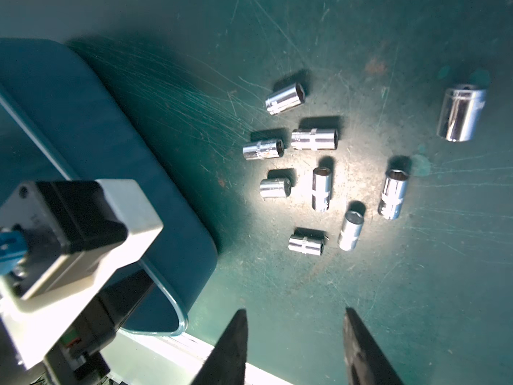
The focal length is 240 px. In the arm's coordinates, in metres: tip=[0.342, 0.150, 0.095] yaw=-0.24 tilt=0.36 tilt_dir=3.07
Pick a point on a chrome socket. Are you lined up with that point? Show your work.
Chrome socket: pixel (397, 177)
Where the gripper would land: (335, 208)
Error right in the image: about 0.032 m
Error up in the image: about 0.033 m
Image right, in the arm's axes = (cos(yaw), sin(yaw)) = (cos(-0.24), sin(-0.24)) = (0.971, -0.238)
Image up, in the arm's axes = (-sin(yaw), cos(yaw)) = (0.238, 0.971)
Move = error right * image right + error up * image up = 0.032 * (0.971, -0.238) + 0.033 * (0.238, 0.971) = (0.039, 0.024) m
Target = tip + move = (0.342, 0.150) + (0.039, 0.024) = (0.381, 0.174) m
Length of the move = sqrt(0.039^2 + 0.024^2) = 0.046 m
Lined up (within 0.02 m)? 0.046 >= 0.02, so no
